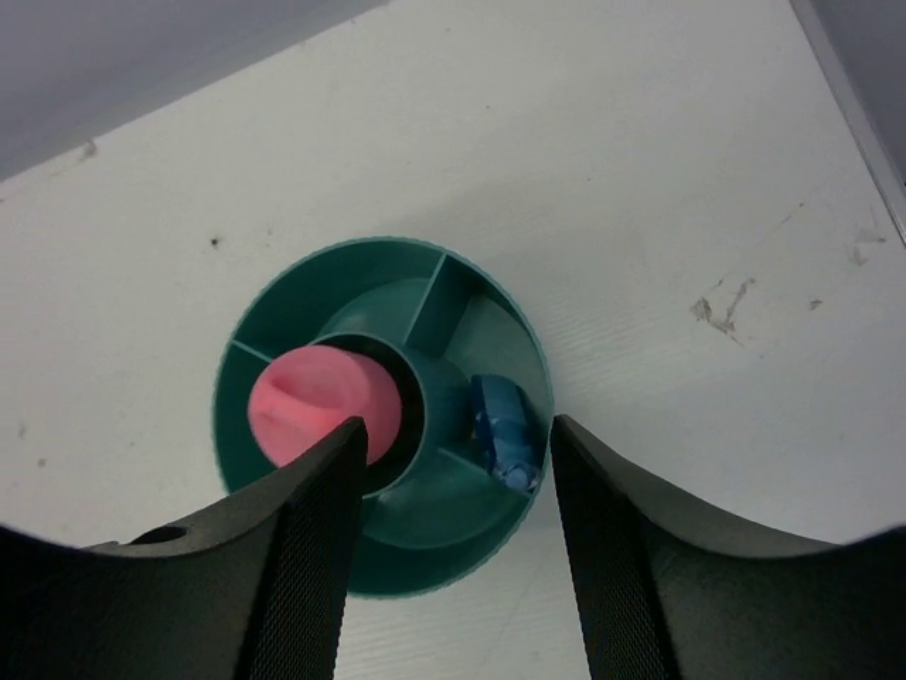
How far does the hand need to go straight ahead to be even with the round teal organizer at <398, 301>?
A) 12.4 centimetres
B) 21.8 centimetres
A)
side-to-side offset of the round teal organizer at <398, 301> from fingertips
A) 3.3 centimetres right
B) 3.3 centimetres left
B)
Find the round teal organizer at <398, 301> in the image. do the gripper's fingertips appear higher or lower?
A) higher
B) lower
B)
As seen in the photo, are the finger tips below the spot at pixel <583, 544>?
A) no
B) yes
A)
